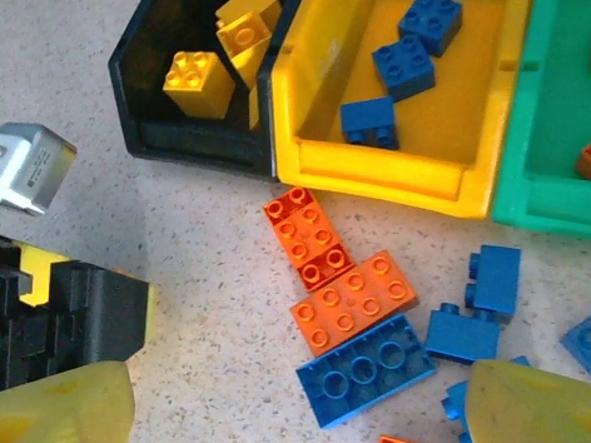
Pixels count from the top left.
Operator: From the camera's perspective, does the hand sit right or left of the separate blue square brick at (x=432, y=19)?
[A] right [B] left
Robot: B
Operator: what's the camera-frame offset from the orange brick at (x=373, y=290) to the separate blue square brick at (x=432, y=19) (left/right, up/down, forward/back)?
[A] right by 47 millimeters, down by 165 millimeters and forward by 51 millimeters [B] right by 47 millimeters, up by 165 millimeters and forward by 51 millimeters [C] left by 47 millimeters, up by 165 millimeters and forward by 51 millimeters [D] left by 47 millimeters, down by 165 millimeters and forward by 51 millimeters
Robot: B
